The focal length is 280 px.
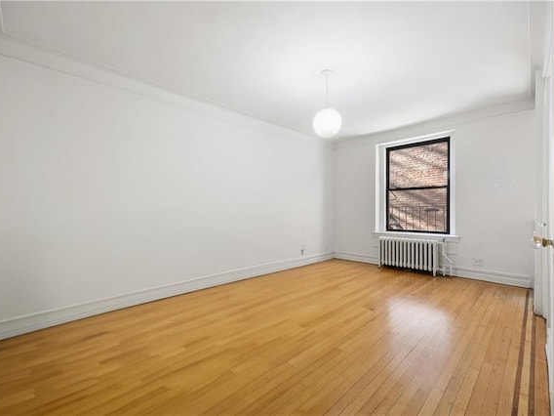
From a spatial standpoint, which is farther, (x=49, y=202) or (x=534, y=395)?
(x=49, y=202)

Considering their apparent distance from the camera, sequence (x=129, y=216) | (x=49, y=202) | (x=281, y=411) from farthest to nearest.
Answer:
(x=129, y=216) > (x=49, y=202) > (x=281, y=411)

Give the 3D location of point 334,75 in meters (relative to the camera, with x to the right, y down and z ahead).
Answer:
(0.70, -1.63, 3.47)

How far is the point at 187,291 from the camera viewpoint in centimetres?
404

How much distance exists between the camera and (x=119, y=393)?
182cm

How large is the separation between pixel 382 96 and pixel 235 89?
214 cm

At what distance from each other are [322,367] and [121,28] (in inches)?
135

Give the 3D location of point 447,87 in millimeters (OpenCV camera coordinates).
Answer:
(2322, -1647, 3900)

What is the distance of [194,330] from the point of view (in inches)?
109

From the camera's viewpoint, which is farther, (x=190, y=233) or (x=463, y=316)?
(x=190, y=233)

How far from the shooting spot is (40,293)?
2774 mm

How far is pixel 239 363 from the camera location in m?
2.18

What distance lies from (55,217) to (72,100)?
130cm

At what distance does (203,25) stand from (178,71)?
0.96 metres

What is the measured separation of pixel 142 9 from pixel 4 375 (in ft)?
10.1

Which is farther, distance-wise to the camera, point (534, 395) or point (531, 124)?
point (531, 124)

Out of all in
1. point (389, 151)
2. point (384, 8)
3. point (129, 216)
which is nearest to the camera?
point (384, 8)

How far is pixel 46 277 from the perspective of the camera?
282cm

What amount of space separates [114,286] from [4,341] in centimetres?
102

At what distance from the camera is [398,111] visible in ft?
15.8

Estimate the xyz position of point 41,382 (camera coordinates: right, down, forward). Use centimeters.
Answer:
(-168, 124, 193)

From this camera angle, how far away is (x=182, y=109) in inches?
158

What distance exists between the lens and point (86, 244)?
3088 mm
